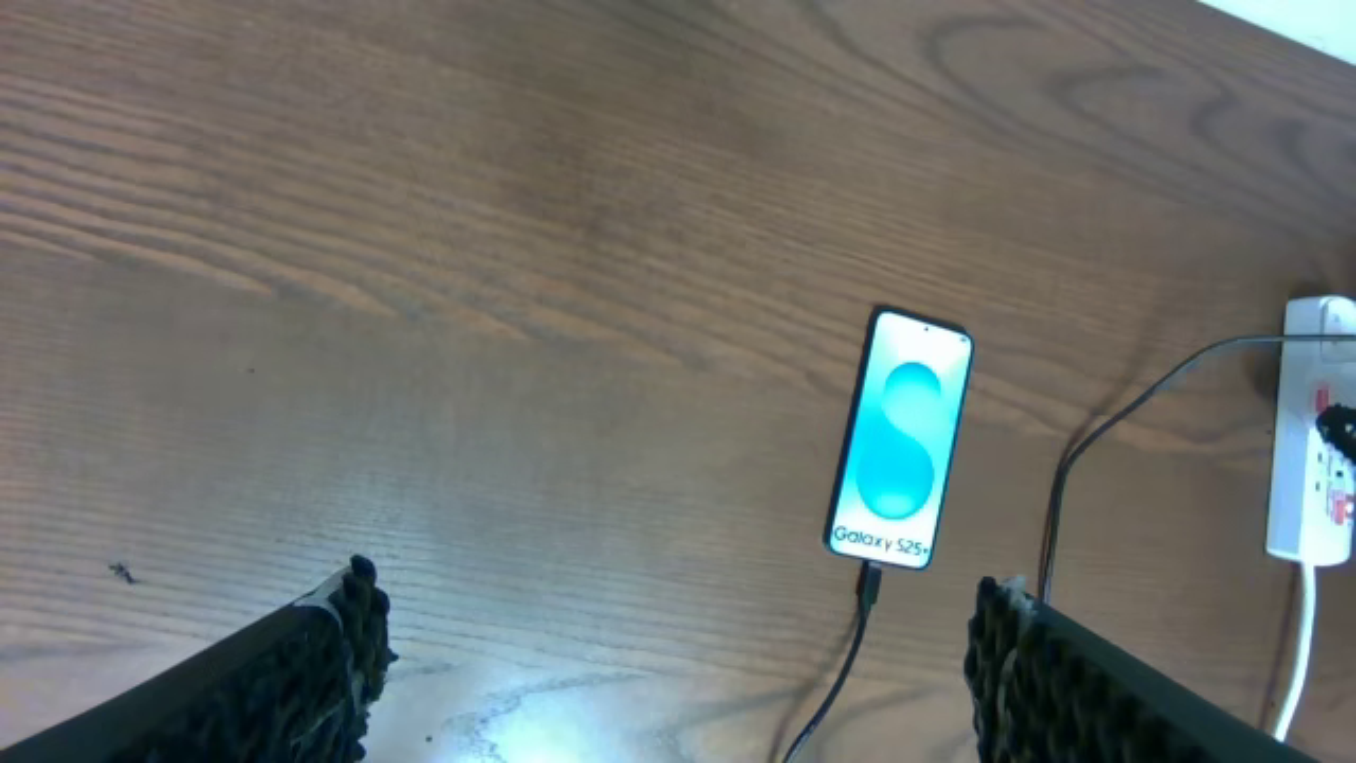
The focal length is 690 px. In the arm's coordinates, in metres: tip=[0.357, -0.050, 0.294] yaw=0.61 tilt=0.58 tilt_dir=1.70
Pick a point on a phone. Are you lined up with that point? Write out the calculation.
Phone: pixel (882, 522)
Where the gripper would land: (525, 470)
Offset right in the image: about 0.222 m
Offset up in the image: about -0.035 m
Image right, in the arm's axes = (cos(yaw), sin(yaw)) = (cos(0.61), sin(0.61)) = (0.820, 0.573)
Image up, in the arm's axes = (-sin(yaw), cos(yaw)) = (-0.573, 0.820)
Move = offset right * image right + offset up * image up = 0.222 * (0.820, 0.573) + (-0.035) * (-0.573, 0.820) = (0.202, 0.099) m
Target = tip + move = (0.357, -0.050) + (0.202, 0.099) = (0.559, 0.049) m
Distance to move = sqrt(0.202^2 + 0.099^2) = 0.225 m
Lined up (within 0.02 m)? 0.225 >= 0.02, so no
